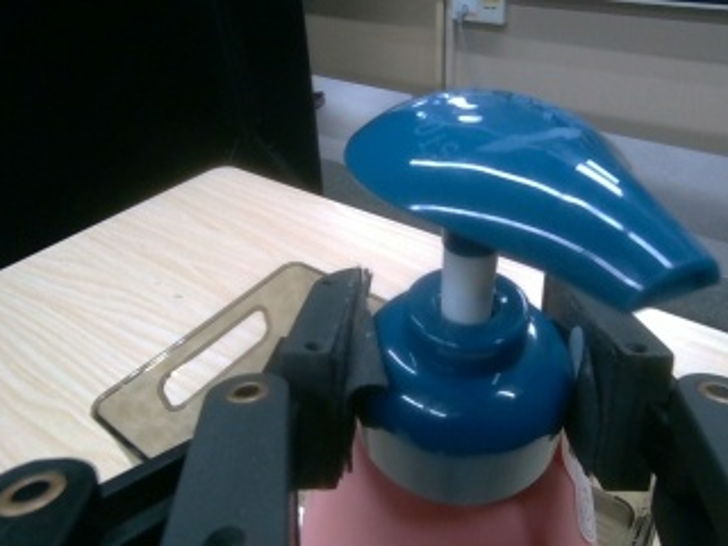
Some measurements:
The segment joining the blue collar @ 460,394 and point 149,83 has a length of 128.5 cm.
A string stretched from point 638,153 to point 1,403 would measure 221.8 cm.
Point 360,221 is at a depth of 53.8 cm.
